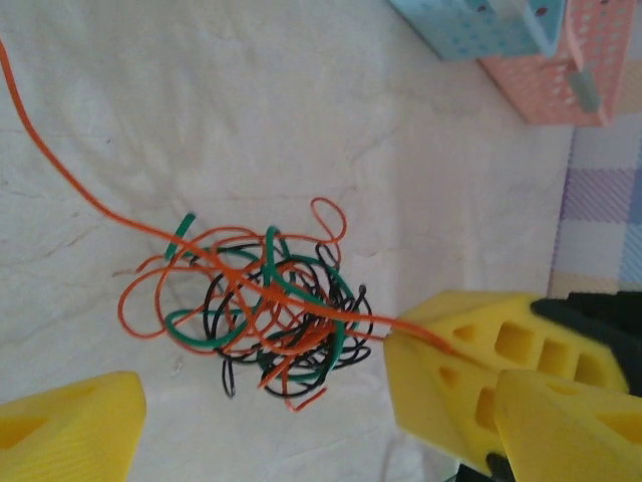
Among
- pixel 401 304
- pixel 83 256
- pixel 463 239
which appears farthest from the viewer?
pixel 463 239

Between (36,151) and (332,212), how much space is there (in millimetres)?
164

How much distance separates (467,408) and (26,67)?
0.186 meters

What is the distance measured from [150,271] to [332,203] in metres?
0.123

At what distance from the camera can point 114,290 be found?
0.173 meters

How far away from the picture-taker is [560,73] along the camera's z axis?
0.341 m

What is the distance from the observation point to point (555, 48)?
277 mm

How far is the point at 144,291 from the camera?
18.2cm

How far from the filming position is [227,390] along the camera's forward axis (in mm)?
220

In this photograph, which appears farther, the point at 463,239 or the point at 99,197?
the point at 463,239

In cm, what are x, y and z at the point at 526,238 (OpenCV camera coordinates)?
(27.8, -0.5, 51.6)

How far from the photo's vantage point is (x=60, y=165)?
0.154 meters

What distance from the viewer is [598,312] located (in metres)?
0.146

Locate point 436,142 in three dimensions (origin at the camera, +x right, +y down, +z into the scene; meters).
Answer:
(0.105, -0.086, 0.339)

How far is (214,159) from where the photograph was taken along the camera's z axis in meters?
0.199

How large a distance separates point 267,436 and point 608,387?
19.4 cm

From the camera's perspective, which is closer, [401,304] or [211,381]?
[211,381]
